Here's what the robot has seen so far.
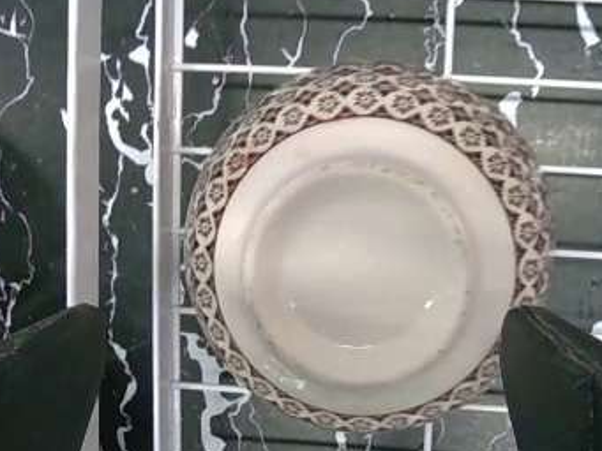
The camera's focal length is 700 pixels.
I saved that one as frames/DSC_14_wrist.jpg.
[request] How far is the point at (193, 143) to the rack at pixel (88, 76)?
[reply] 0.105 m
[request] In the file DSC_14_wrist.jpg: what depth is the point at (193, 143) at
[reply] 0.269 m
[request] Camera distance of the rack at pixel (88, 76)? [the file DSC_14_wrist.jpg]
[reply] 0.165 m
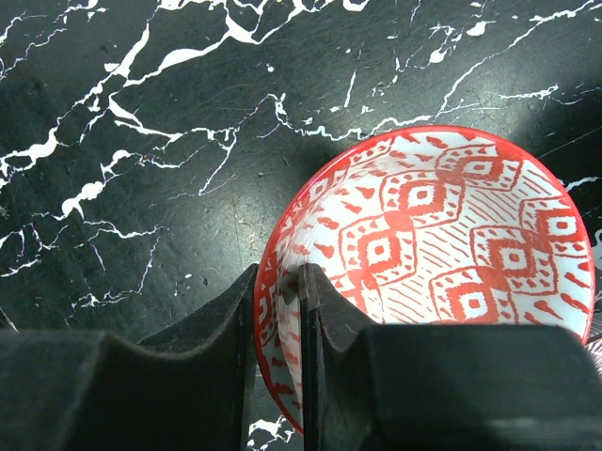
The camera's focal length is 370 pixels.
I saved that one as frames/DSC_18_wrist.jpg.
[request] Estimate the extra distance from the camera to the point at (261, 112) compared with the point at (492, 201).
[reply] 0.050 m
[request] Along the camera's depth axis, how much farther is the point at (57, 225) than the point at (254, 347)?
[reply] 0.091 m
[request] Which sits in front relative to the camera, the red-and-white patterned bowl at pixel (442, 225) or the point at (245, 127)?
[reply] The red-and-white patterned bowl at pixel (442, 225)
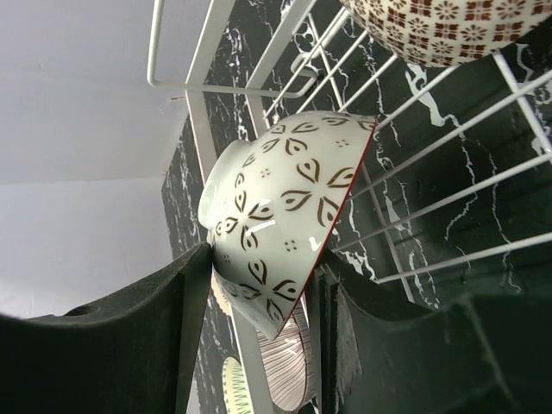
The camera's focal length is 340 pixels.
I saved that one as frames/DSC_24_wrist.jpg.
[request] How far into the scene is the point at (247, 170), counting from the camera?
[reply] 0.131 m
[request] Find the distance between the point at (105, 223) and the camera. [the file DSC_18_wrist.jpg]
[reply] 0.204 m
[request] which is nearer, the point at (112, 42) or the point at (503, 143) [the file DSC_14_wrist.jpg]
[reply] The point at (503, 143)
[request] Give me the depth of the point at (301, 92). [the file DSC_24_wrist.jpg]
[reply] 0.311 m
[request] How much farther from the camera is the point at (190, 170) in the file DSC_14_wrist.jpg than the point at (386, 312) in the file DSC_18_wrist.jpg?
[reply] 0.106 m
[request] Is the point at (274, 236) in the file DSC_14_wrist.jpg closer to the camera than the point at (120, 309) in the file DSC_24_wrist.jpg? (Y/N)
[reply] N
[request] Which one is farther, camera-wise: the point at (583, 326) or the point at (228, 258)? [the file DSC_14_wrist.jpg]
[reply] The point at (583, 326)
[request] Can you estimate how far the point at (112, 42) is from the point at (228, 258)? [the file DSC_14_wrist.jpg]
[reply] 0.135 m
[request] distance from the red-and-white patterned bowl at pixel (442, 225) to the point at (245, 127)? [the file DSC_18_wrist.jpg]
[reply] 0.107 m
